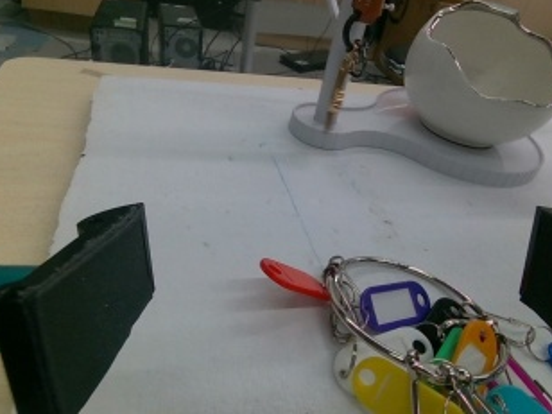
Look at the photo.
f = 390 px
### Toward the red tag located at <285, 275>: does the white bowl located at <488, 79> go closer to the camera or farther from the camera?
closer

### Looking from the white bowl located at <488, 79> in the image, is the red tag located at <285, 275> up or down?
down

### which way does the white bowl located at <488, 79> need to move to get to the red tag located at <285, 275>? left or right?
left

